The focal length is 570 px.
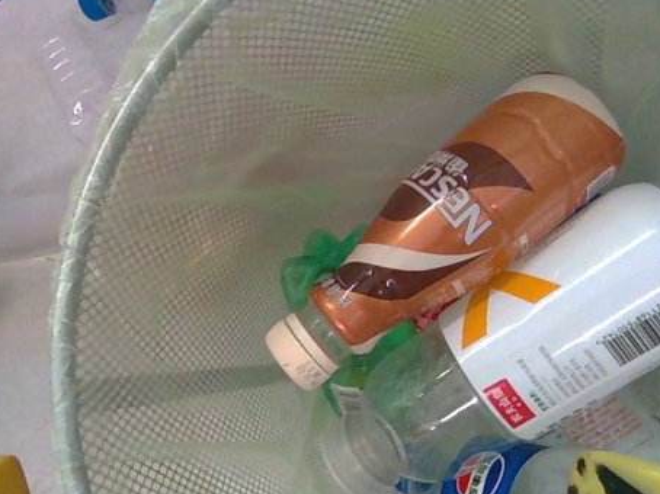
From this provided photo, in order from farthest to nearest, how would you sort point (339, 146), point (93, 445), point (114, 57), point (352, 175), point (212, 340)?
point (114, 57) → point (352, 175) → point (339, 146) → point (212, 340) → point (93, 445)

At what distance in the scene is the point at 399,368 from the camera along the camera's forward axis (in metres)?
0.260

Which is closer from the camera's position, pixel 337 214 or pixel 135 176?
pixel 135 176

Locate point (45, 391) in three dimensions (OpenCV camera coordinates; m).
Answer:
(-0.265, 0.135, 0.509)

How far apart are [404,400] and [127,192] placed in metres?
0.149

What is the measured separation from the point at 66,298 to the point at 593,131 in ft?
0.658

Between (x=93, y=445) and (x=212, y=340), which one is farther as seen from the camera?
(x=212, y=340)

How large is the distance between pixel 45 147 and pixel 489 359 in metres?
0.498

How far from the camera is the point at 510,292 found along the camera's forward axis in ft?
0.773

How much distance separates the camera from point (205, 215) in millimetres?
221

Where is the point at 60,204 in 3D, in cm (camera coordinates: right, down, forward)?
(-26.2, -4.2, 53.8)

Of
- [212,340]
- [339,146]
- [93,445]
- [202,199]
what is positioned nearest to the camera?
[93,445]

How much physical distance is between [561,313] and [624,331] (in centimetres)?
2.2

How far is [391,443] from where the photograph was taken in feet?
0.840

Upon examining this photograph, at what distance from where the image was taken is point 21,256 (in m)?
0.544

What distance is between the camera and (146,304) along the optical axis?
0.650 feet

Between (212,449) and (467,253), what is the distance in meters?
0.126

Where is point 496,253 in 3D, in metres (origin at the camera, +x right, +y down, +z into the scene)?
(0.066, 0.003, 0.232)

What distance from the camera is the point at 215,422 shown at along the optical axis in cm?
22.8

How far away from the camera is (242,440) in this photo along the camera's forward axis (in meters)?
0.236

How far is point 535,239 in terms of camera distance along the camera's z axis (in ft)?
0.779

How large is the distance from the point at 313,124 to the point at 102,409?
0.455 feet

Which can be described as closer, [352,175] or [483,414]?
[483,414]
